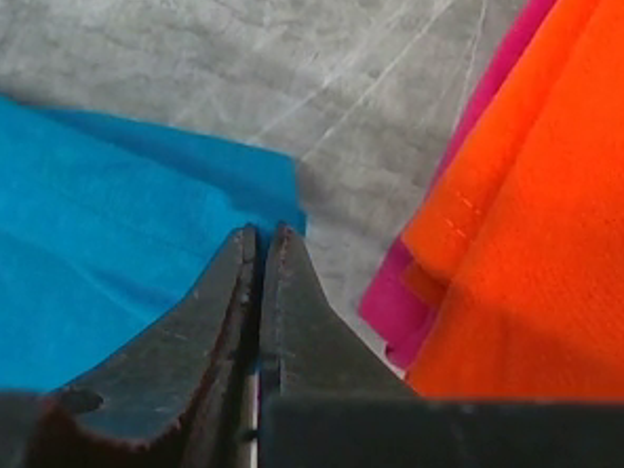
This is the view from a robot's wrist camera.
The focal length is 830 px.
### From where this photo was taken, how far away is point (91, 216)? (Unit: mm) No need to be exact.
211 mm

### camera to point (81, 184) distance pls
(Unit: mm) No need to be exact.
210 mm

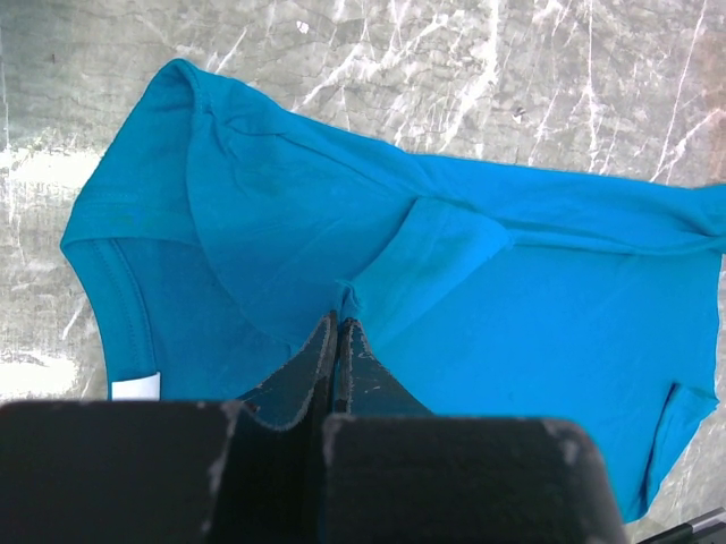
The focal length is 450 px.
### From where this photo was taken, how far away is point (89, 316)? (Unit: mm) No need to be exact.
220 mm

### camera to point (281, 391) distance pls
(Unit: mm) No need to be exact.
85 mm

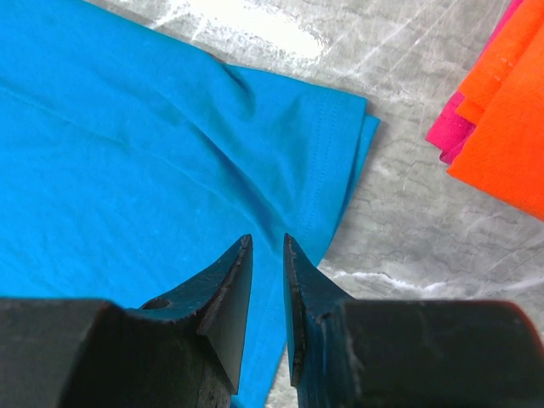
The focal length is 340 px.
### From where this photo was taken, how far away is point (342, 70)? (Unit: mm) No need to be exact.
175 mm

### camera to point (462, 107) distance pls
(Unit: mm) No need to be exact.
143 mm

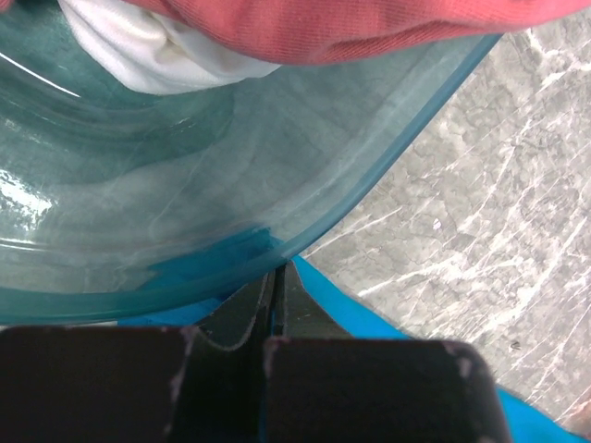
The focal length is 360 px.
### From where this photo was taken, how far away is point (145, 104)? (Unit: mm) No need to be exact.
136 mm

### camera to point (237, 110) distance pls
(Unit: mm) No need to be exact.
152 mm

